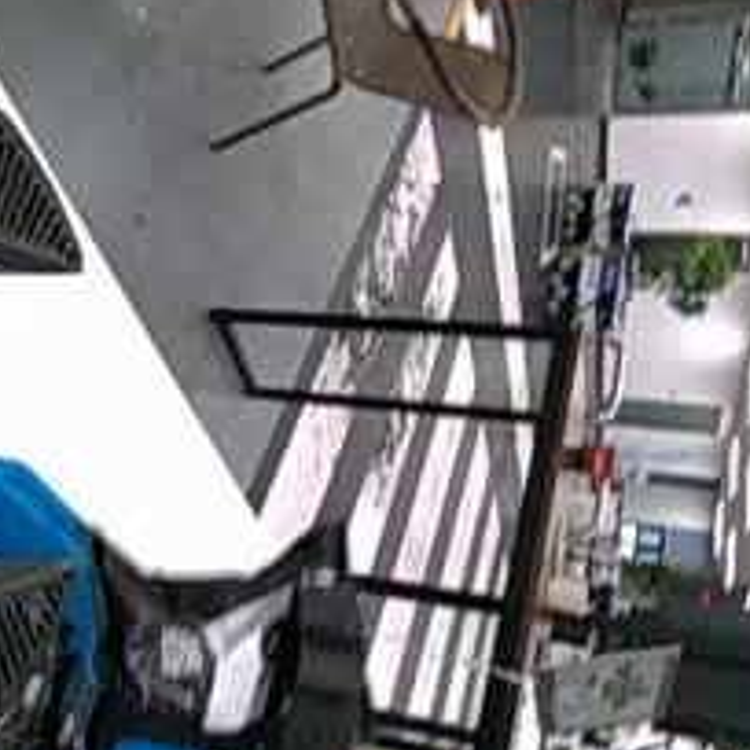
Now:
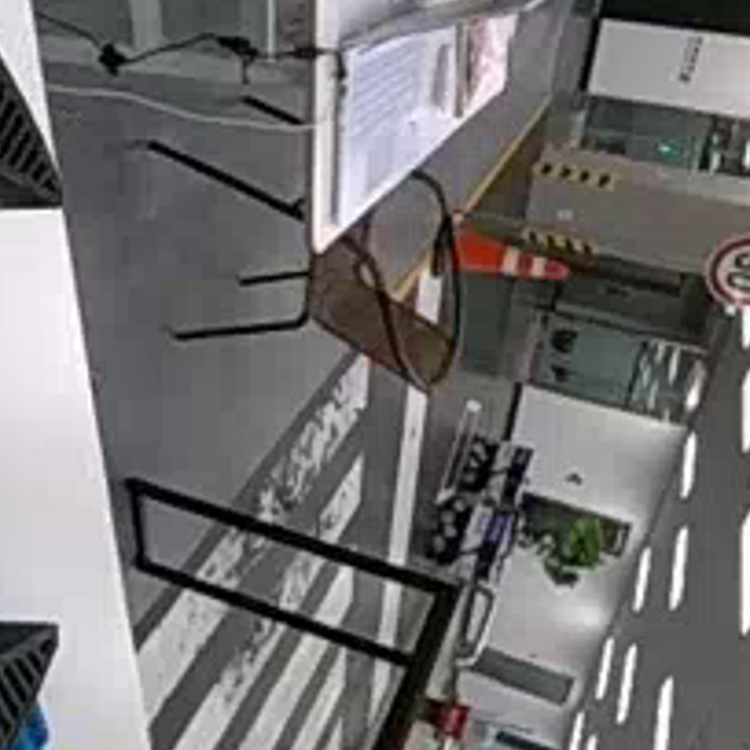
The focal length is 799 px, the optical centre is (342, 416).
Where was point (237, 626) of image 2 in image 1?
[366, 431]
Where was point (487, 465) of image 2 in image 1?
[586, 213]
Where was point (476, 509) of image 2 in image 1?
[584, 262]
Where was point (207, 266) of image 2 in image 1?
[222, 60]
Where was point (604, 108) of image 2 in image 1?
out of view
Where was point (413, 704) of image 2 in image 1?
[553, 453]
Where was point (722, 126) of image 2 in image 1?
out of view
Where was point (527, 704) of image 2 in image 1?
[677, 442]
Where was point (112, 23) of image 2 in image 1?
out of view
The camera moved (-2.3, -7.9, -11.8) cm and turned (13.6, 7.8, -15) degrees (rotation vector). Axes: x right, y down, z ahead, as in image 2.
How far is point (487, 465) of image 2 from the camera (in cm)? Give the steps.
Match in image 1: (586, 213)
Lens distortion: small
With the camera's turn undone = (586, 213) rotated by (-13.6, -7.8, 15) degrees = (485, 460)
Disparity in y = 460 − 465 = -5 px, too small to triangulate
Estimated depth ≈ 948.4 cm
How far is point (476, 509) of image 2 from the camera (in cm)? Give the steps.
Match in image 1: (584, 262)
Lens distortion: small
With the camera's turn undone = (584, 262) rotated by (-13.6, -7.8, 15) degrees = (474, 505)
Disparity in y = 505 − 509 = -4 px, too small to triangulate
Estimated depth ≈ 895.6 cm
